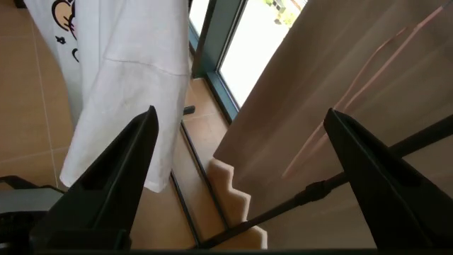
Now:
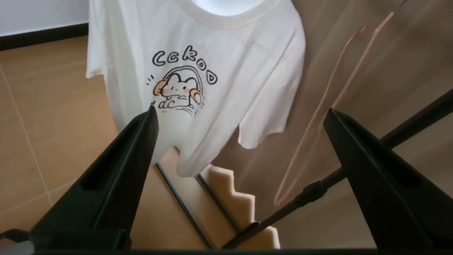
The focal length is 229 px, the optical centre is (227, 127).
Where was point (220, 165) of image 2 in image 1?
[221, 159]
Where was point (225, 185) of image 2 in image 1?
[223, 180]
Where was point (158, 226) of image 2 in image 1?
[151, 205]
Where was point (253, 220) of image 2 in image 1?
[244, 219]
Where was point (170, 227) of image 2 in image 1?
[163, 209]
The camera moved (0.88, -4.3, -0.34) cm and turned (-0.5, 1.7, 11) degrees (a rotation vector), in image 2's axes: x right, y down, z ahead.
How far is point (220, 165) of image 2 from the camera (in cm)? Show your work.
Same point in image 1: (221, 159)
Lens distortion: small
With the camera's turn undone = (221, 159) rotated by (0.5, -1.7, -11) degrees = (220, 158)
Parallax in y = 158 − 165 = -7 px, too small to triangulate
Depth ≈ 130.9 cm
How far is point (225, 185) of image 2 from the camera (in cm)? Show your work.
Same point in image 1: (223, 180)
Lens distortion: small
With the camera's turn undone = (223, 180) rotated by (0.5, -1.7, -11) degrees = (226, 178)
Parallax in y = 178 − 185 = -7 px, too small to triangulate
Depth ≈ 128.4 cm
